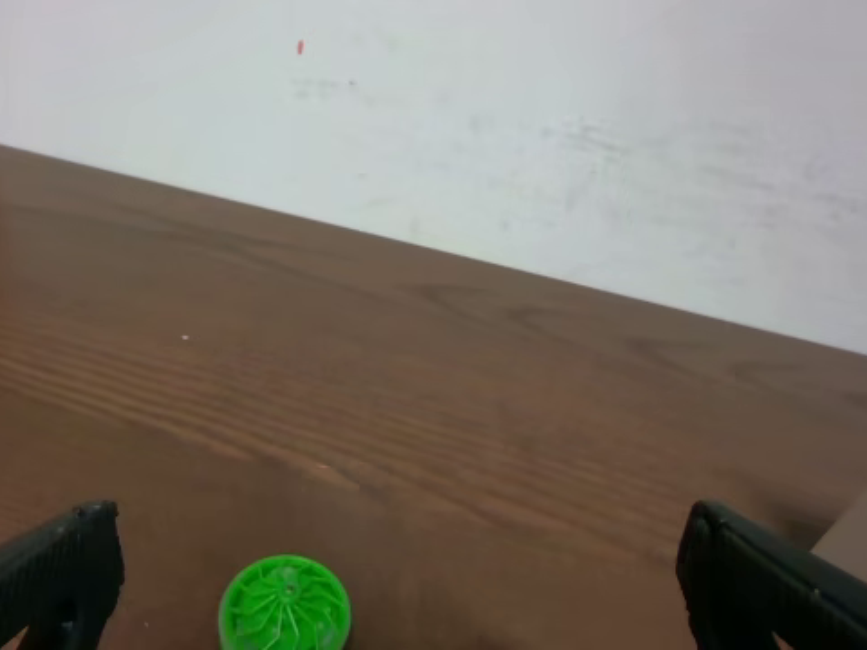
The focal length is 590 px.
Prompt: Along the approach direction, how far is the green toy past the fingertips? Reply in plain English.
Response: Measured along the approach axis, the fingertips are short of the green toy by 8.4cm.

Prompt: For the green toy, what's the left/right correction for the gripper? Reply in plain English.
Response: The side-to-side move that centers the gripper on the green toy is 4.1cm left.

